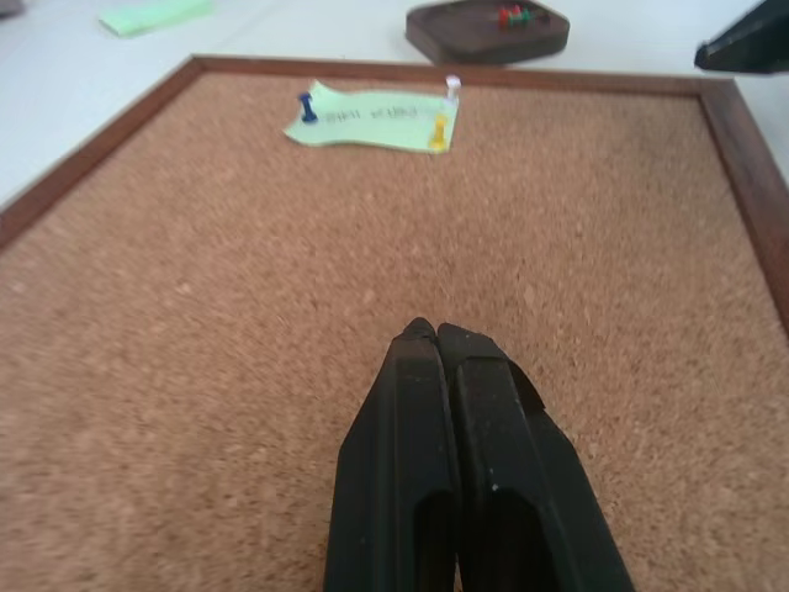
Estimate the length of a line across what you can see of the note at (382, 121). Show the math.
Real size ≈ 6.6 cm
Endpoints: (315, 114), (452, 129)
Size in the image = √((452 − 315)² + (129 − 114)²) = 138 px
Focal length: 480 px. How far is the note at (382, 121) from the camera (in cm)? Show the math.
Depth = focal length × real size ÷ size in the image = 480 × 6.6 ÷ 138 = 23.0 cm
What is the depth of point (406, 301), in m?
0.147
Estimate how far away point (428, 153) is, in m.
0.203
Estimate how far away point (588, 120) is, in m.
0.216
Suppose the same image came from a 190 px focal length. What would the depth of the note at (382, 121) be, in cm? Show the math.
Depth = focal length × real size ÷ size in the image = 190 × 6.6 ÷ 138 = 9.1 cm
